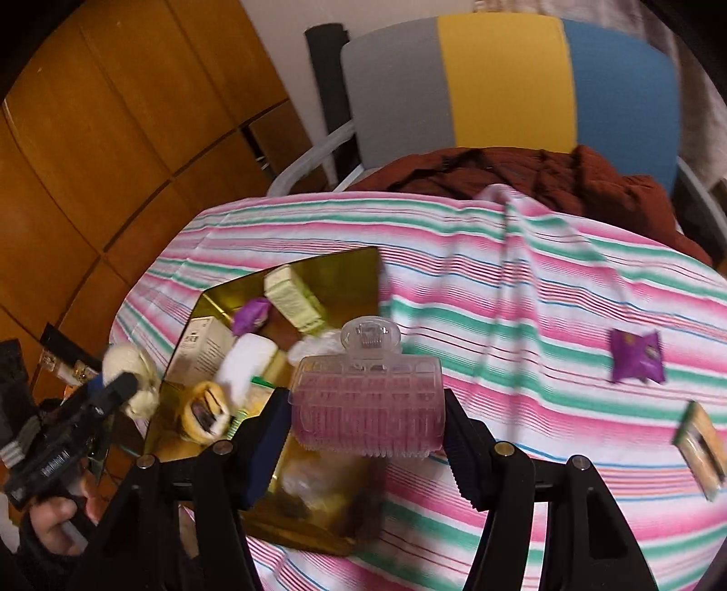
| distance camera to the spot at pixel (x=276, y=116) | 104.4cm. |
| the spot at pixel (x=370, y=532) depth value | 17.3cm. |
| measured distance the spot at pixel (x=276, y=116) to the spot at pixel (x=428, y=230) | 121.7cm. |
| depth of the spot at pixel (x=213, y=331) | 31.4cm. |
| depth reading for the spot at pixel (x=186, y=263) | 57.2cm. |
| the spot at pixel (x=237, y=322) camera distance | 31.3cm. |
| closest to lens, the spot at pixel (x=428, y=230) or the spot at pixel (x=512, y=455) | The spot at pixel (x=512, y=455). |
